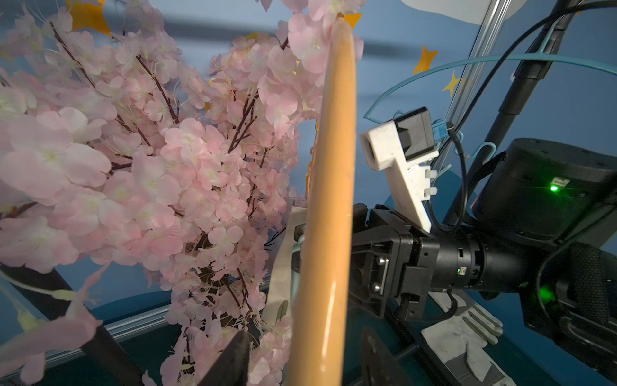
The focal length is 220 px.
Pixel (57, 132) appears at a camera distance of 129mm.
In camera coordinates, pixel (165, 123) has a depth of 291mm.
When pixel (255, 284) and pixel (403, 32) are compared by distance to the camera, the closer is pixel (255, 284).
